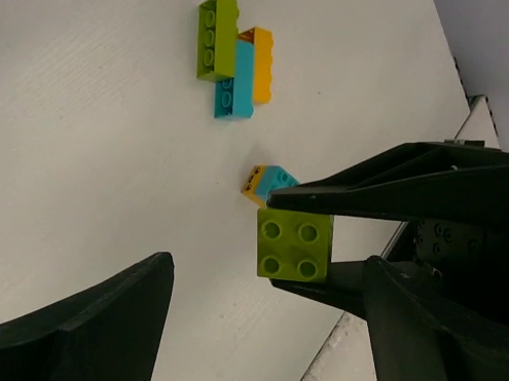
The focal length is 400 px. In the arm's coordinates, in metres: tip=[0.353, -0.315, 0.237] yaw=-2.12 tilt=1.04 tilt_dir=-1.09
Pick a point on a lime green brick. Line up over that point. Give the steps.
Lime green brick: at (294, 241)
Where the gripper would land: (91, 227)
Gap right in the picture ≈ 0.023 m
Gap up in the picture ≈ 0.005 m (as if seen from straight overhead; perspective puts the point's pixel below the landing spot)
Picture right, in the arm's axes = (cos(yaw), sin(yaw)) = (cos(-2.12), sin(-2.12)) = (-0.522, -0.853)
Picture up, in the arm's axes = (-sin(yaw), cos(yaw)) = (0.853, -0.522)
Move = gap right · picture right + gap up · picture up = 0.023 · (-0.522, -0.853) + 0.005 · (0.853, -0.522) = (-0.008, -0.022) m
Goal = tip + move = (0.353, -0.315) + (-0.008, -0.022) = (0.345, -0.337) m
Length of the move = √((-0.008)² + (-0.022)²) = 0.023 m
Lined up before moving (within 0.02 m)? 0.023 ≥ 0.02, so no
